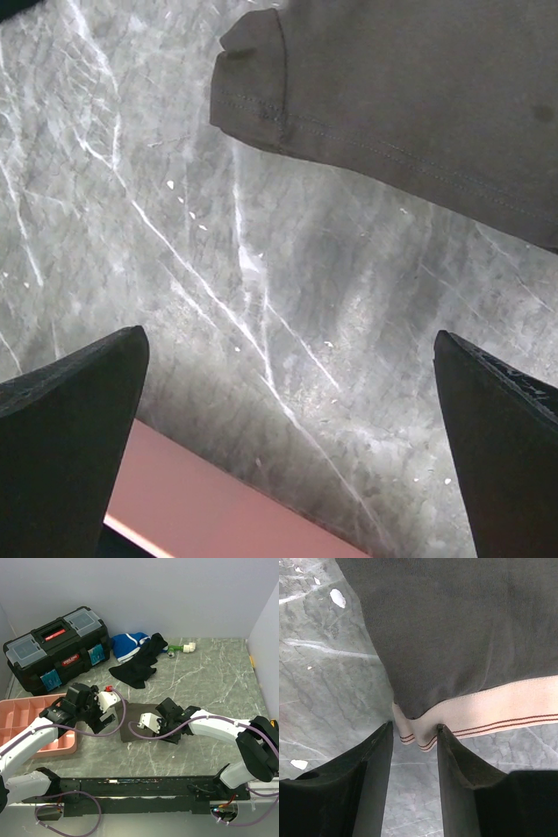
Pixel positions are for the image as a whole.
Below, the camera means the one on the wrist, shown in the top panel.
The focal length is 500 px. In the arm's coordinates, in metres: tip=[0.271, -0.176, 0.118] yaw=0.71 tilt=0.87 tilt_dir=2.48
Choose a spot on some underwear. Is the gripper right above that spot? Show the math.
Underwear: at (469, 93)
Where the gripper would land: (348, 309)
Error right in the image ≈ 0.056 m
Error up in the image ≈ 0.102 m
Image right, in the arm's axes = (cos(yaw), sin(yaw)) = (cos(0.71), sin(0.71)) = (0.758, 0.652)
Image up, in the arm's axes = (-sin(yaw), cos(yaw)) = (-0.652, 0.758)
Move = error right × image right + error up × image up = 0.056 × (0.758, 0.652) + 0.102 × (-0.652, 0.758) = (-0.024, 0.114) m
New position = tip + move = (0.271, -0.176) + (-0.024, 0.114) = (0.247, -0.062) m
Length of the move = √((-0.024)² + 0.114²) = 0.116 m
Lined up (within 0.02 m)? 0.116 ≥ 0.02, so no
